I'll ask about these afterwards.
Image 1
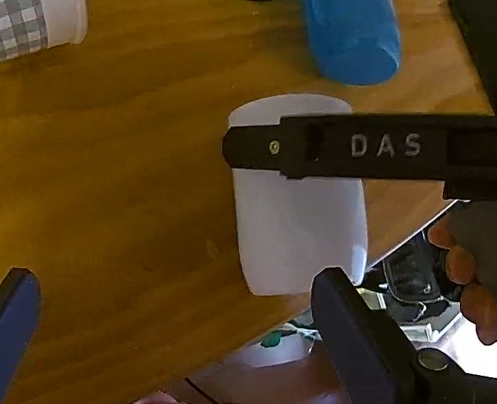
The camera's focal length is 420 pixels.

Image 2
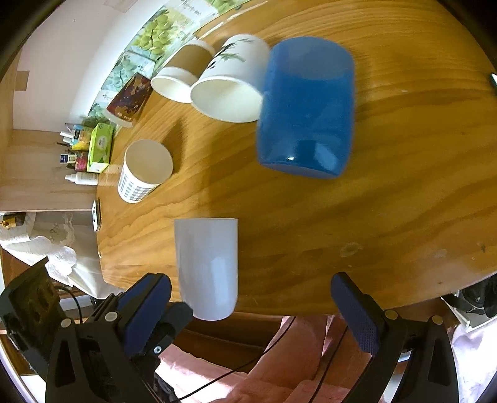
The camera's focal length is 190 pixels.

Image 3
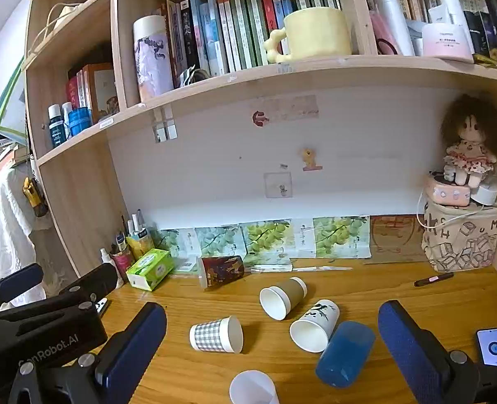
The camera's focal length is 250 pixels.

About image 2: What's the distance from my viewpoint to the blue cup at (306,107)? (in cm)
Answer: 9.9 centimetres
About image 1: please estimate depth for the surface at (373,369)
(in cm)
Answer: 8.5 centimetres
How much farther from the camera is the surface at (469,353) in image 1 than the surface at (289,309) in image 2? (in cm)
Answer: 82.4 centimetres
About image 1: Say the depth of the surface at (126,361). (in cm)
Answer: 17.8 centimetres
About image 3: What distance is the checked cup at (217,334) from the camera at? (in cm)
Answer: 39.3 centimetres
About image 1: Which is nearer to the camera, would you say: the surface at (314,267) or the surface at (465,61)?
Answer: The surface at (314,267)
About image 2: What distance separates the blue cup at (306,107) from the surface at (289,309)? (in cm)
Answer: 16.3 centimetres
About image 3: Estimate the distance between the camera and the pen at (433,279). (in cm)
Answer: 44.4 centimetres
